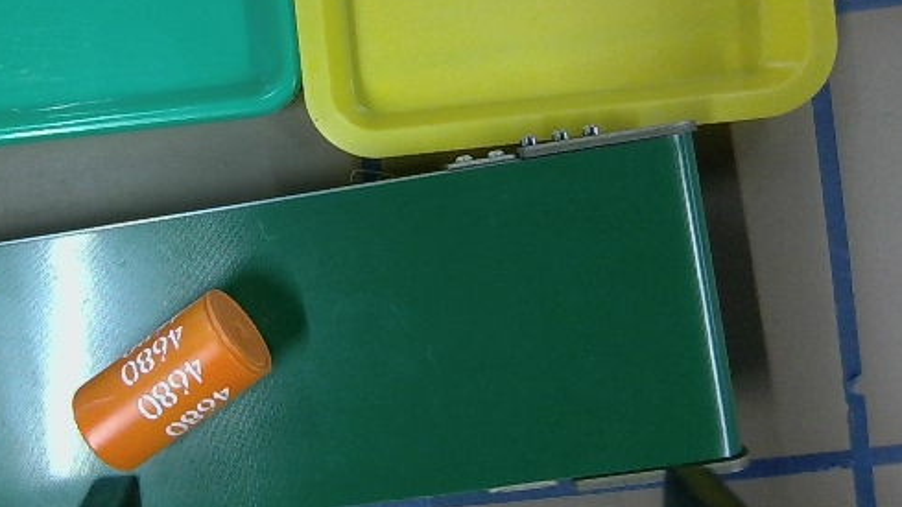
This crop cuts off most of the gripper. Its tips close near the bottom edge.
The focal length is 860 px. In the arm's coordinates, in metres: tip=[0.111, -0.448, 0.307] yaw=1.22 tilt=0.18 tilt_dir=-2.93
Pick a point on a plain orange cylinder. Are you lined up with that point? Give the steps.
Plain orange cylinder: at (205, 356)
Spot straight below the gripper: (411, 324)
Offset right in the picture ≈ -0.090 m
Offset up in the picture ≈ -0.010 m
Picture right, in the arm's axes = (cos(yaw), sin(yaw)) = (cos(1.22), sin(1.22)) = (0.344, 0.939)
Picture up, in the arm's axes = (-sin(yaw), cos(yaw)) = (-0.939, 0.344)
Move = offset right × picture right + offset up × picture up = -0.090 × (0.344, 0.939) + (-0.010) × (-0.939, 0.344) = (-0.022, -0.088) m
New position = tip + move = (0.111, -0.448) + (-0.022, -0.088) = (0.089, -0.536) m
Length of the move = √((-0.022)² + (-0.088)²) = 0.091 m
Lined up (within 0.02 m)? 0.091 ≥ 0.02, so no
